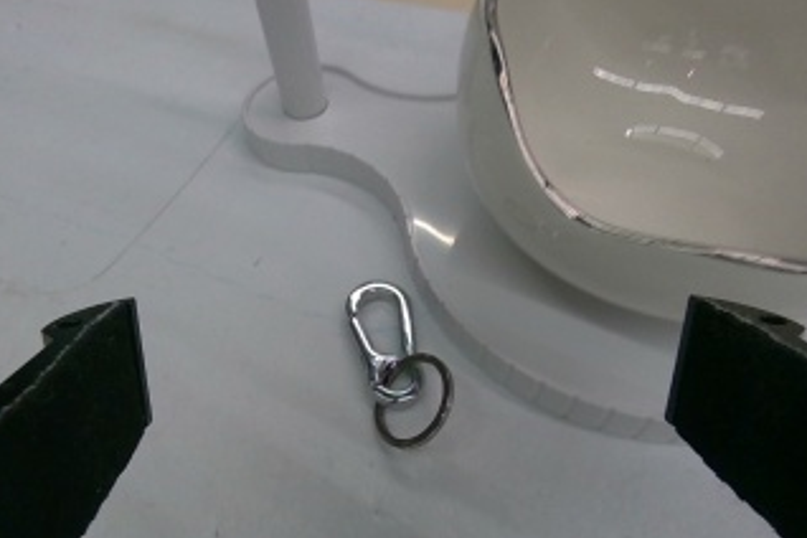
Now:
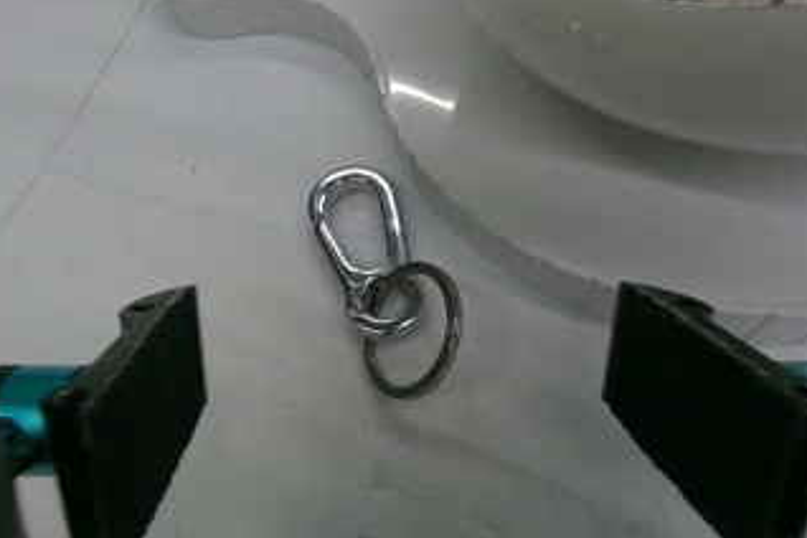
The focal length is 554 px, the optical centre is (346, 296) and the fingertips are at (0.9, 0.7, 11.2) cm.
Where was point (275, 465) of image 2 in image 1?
[300, 489]
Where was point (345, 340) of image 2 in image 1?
[362, 403]
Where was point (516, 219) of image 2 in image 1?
[495, 334]
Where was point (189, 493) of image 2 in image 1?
[228, 503]
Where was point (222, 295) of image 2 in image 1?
[269, 359]
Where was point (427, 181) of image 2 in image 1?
[434, 300]
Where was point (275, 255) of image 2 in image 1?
[315, 335]
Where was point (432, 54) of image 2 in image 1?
[446, 213]
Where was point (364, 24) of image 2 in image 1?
[402, 185]
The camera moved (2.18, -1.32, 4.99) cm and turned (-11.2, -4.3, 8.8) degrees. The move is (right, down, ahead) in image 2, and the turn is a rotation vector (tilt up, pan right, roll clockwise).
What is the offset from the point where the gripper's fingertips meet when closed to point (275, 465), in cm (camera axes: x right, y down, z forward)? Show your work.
Match in image 1: (300, 489)
Lens distortion: small
Corrected for the turn = (300, 489) rotated by (11.2, 4.3, -8.8) degrees = (363, 375)
Parallax in y = 375 - 465 = -90 px
Pixels from centre = 375 - 296 = 79 px
Depth = (focal length · move down - pixels from centre · move ahead) / parallax = (554 · (-1.32) - 79 · 4.99) / (-90) = (-731.28 - 394.21) / (-90) = -1125.49 / (-90) = 12.5 cm
Right of the camera = (x - centre x) · depth / focal length = (275 - 346) · 12.5 / 554 = -1.6 cm
Down from the camera = (y - centre y) · depth / focal length = (465 - 296) · 12.5 / 554 = 3.8 cm
From the fingertips = (right, down, depth) - fingertips = (-1.6, 3.8, 12.5) - (0.9, 0.7, 11.2) = (-2.5, 3.1, 1.3) cm
Between the fingers? no
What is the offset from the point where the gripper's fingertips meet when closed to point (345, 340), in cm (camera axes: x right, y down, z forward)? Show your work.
Match in image 1: (362, 403)
Lens distortion: small
Corrected for the turn = (362, 403) rotated by (11.2, 4.3, -8.8) degrees = (411, 287)
Parallax in x = 411 - 345 = 66 px
Pixels from centre = 411 - 346 = 65 px
Depth = (focal length · move right - pixels from centre · move ahead) / parallax = (554 · 2.18 - 65 · 4.99) / 66 = (1207.72 - 324.35) / 66 = 883.37 / 66 = 13.4 cm
Right of the camera = (x - centre x) · depth / focal length = (345 - 346) · 13.4 / 554 = 0.0 cm
Down from the camera = (y - centre y) · depth / focal length = (340 - 296) · 13.4 / 554 = 1.1 cm
From the fingertips = (right, down, depth) - fingertips = (0.0, 1.1, 13.4) - (0.9, 0.7, 11.2) = (-0.9, 0.4, 2.2) cm
Between the fingers? no
